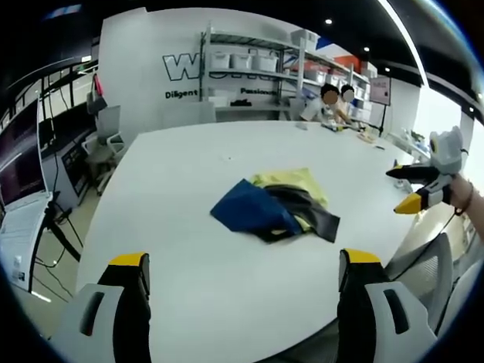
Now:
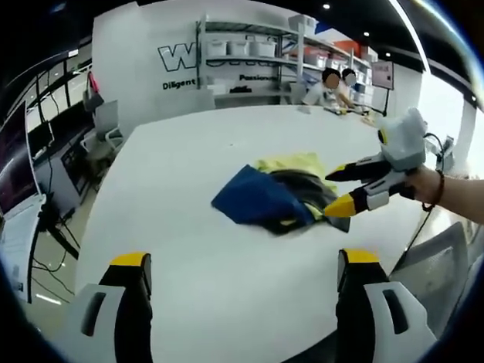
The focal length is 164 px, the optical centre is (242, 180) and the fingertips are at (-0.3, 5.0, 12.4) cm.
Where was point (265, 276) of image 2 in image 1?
[257, 279]
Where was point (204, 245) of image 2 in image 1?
[201, 249]
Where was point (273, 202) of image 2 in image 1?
[266, 214]
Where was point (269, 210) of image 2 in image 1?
[261, 221]
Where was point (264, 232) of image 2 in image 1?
[256, 240]
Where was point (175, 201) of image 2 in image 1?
[176, 209]
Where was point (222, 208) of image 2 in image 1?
[219, 217]
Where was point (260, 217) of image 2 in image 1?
[253, 226]
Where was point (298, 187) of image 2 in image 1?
[289, 201]
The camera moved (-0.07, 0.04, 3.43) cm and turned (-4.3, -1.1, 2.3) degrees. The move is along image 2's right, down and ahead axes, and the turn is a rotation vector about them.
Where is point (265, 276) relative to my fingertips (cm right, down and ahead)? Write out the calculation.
In image 1: (257, 279)
Lens distortion: too large to triangulate
Depth ~ 21.9 cm
Right of the camera ~ 3.6 cm
Down from the camera ~ 14.8 cm
From the fingertips = (right, down, depth) - fingertips = (3.6, 14.8, 21.9) - (-0.3, 5.0, 12.4) = (3.9, 9.8, 9.5) cm
Between the fingers? no
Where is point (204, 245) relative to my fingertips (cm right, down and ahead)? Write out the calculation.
In image 1: (201, 249)
Lens distortion: small
Corrected for the turn = (201, 249) rotated by (4.3, 1.1, -2.3) degrees = (208, 236)
Disparity in y = 236 - 245 = -9 px, too small to triangulate
Depth ~ 26.5 cm
Right of the camera ~ -6.7 cm
Down from the camera ~ 11.3 cm
From the fingertips = (right, down, depth) - fingertips = (-6.7, 11.3, 26.5) - (-0.3, 5.0, 12.4) = (-6.4, 6.3, 14.1) cm
Between the fingers? no
